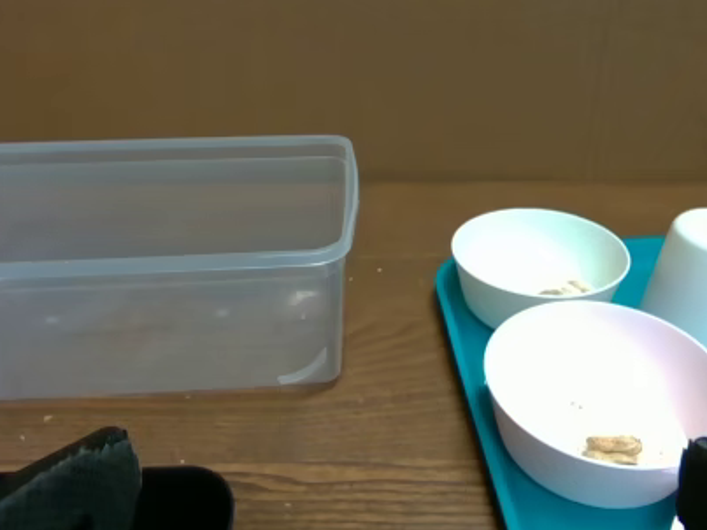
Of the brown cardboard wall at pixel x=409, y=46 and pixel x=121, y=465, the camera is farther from the brown cardboard wall at pixel x=409, y=46.
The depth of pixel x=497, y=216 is 17 inches.
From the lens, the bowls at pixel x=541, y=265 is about 17 inches away.
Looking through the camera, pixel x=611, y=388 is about 12 inches away.
